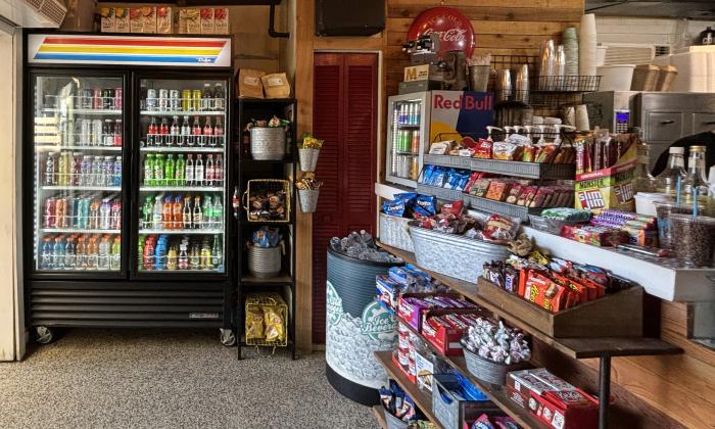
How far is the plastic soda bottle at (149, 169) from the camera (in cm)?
485.9
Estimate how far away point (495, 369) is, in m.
2.152
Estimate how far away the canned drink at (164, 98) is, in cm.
482.8
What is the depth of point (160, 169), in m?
4.859
